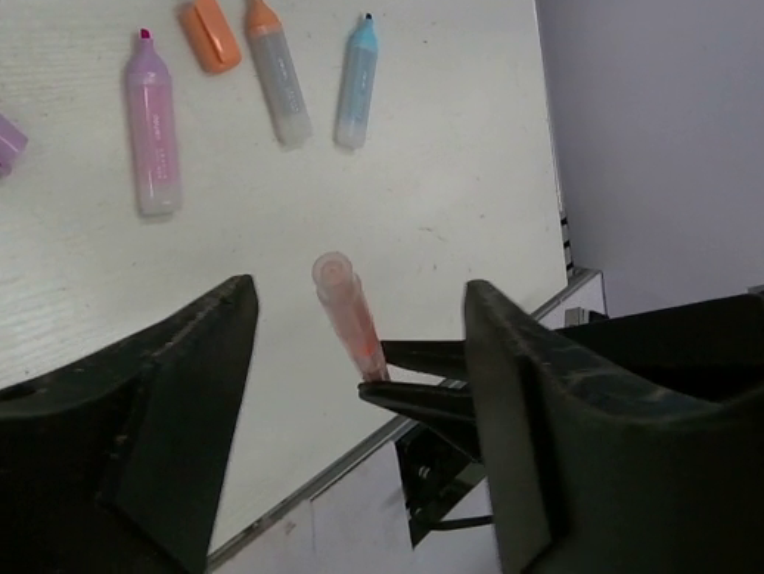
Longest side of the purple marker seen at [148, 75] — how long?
Approx. 10.3 centimetres.

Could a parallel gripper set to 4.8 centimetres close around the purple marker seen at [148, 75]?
Yes.

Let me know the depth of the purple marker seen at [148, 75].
Approx. 31.9 centimetres.

